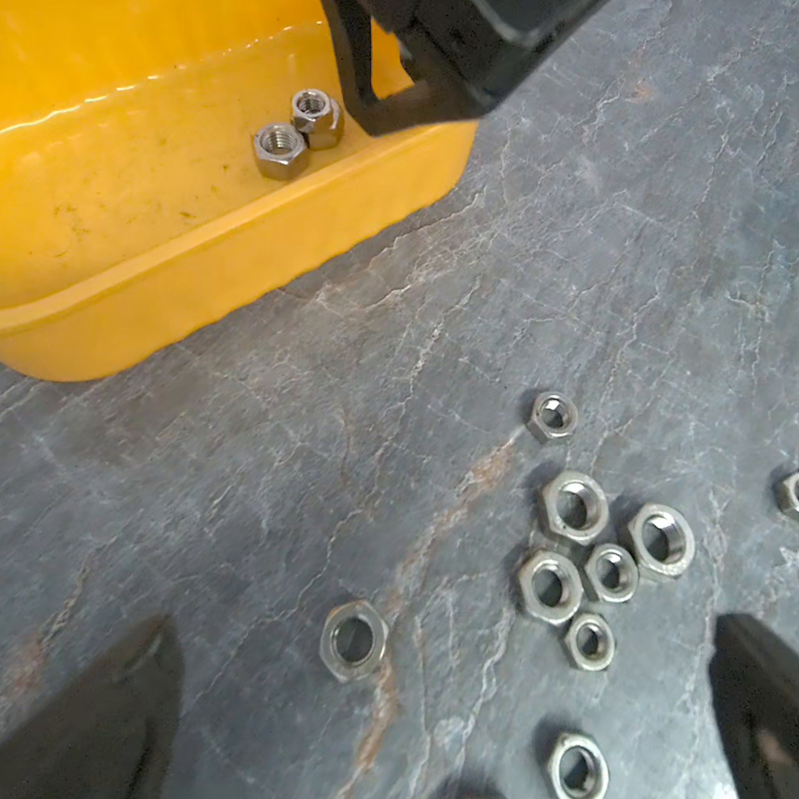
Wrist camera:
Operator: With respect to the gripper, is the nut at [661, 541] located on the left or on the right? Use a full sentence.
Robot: Relative to the end effector, the nut at [661, 541] falls on the right.
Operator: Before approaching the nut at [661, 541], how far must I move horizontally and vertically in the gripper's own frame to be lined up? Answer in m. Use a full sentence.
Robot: It's 0.087 metres to the right and 0.076 metres down in the gripper's frame.
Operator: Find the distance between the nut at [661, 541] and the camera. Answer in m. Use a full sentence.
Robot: From the viewpoint of this photo, the nut at [661, 541] is 0.213 metres away.
